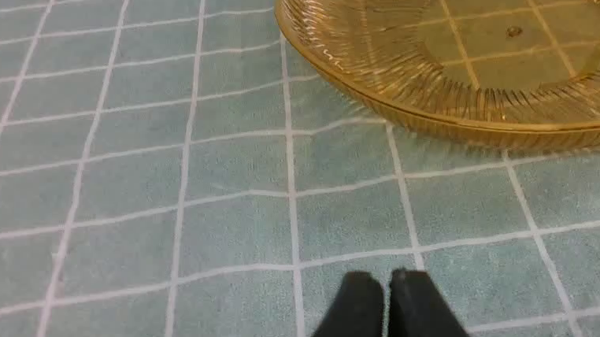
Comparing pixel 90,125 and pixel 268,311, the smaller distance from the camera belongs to pixel 268,311.
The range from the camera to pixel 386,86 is 35.1 cm.
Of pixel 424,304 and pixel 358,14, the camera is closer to pixel 424,304.
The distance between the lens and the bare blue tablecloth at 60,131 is 36.4 cm.
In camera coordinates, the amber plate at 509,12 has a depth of 38.6 cm.
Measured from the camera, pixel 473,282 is 26.2 cm away.
